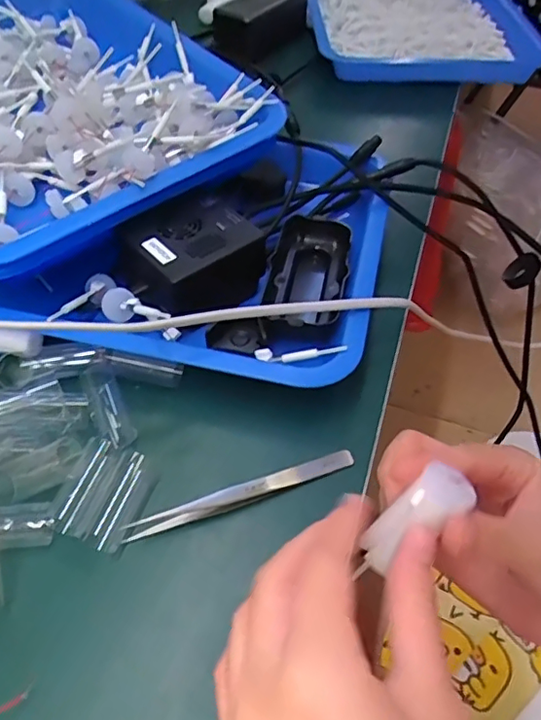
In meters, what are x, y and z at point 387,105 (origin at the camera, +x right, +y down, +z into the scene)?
(0.127, -0.277, 0.622)

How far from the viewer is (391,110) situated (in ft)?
2.043

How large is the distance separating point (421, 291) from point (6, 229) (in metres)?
1.168

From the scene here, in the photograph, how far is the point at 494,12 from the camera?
71.8 cm

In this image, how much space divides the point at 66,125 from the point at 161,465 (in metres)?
0.228

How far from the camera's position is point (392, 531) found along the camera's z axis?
0.731 ft

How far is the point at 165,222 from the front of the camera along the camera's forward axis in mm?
381

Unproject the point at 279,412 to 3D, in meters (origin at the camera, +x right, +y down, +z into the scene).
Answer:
(0.006, 0.033, 0.365)

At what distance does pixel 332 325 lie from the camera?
1.189ft

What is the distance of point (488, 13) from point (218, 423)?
671 millimetres

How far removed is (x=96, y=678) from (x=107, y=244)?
26.9 centimetres

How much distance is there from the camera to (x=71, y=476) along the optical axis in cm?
30.3

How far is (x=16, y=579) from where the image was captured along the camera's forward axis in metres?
0.274

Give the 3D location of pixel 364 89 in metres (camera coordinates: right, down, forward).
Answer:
(0.103, -0.296, 0.625)

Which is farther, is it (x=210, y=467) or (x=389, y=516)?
(x=210, y=467)

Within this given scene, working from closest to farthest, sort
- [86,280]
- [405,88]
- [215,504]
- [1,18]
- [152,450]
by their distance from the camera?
[215,504]
[152,450]
[86,280]
[1,18]
[405,88]

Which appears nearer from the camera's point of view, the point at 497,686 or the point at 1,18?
the point at 497,686

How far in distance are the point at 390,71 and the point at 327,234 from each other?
28.9 centimetres

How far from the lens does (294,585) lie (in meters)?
0.190

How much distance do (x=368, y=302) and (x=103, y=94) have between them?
8.90 inches

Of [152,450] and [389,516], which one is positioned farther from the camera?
[152,450]

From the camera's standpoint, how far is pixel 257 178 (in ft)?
1.570

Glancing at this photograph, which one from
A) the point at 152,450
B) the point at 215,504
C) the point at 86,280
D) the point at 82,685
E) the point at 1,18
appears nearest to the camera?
the point at 82,685
